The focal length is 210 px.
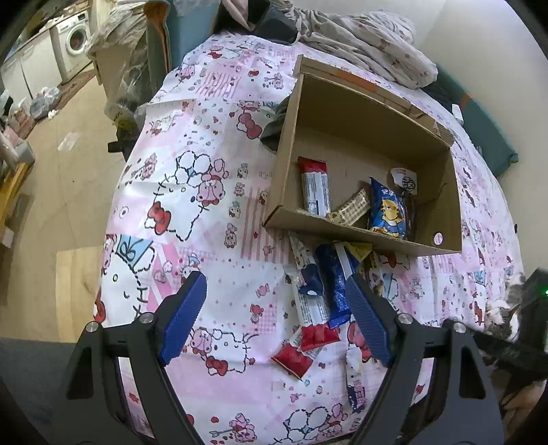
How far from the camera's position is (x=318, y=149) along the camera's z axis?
31.0cm

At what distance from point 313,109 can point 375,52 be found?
83.8cm

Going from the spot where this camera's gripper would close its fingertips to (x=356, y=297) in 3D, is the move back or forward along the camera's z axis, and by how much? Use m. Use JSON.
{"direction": "back", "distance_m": 0.034}

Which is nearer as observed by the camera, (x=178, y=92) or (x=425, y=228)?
(x=425, y=228)

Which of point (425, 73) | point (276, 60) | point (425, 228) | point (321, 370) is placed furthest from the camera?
point (425, 73)

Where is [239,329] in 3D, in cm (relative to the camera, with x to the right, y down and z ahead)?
(-3.8, 11.7, 20.1)

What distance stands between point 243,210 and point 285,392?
0.735 ft

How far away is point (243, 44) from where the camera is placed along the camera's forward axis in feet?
1.766

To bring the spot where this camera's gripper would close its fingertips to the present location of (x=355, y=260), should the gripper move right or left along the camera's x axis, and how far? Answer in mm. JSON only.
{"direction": "right", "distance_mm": 94}

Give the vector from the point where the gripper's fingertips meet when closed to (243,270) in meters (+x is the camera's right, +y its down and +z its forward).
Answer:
(-0.036, 0.023, 0.101)

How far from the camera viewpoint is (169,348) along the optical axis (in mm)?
60

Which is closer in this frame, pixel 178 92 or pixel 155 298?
pixel 155 298

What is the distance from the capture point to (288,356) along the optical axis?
0.183 metres

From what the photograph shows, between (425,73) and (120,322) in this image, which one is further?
(425,73)

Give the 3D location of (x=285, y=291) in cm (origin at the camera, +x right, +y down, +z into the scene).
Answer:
(1.1, 8.3, 23.3)

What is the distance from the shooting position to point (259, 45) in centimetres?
56.0

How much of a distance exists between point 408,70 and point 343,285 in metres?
1.121

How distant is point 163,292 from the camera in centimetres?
19.7

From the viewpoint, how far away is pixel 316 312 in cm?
20.3

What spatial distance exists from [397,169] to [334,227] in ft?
0.757

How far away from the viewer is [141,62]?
39.4cm

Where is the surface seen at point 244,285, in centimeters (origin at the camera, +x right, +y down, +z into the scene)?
(-3.5, 7.4, 22.4)

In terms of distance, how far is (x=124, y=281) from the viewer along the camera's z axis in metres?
0.186

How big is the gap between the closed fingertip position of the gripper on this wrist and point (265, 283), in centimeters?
10.8

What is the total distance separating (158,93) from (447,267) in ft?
2.273

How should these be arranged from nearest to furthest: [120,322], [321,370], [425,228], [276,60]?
1. [120,322]
2. [321,370]
3. [425,228]
4. [276,60]

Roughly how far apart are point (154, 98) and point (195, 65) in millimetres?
139
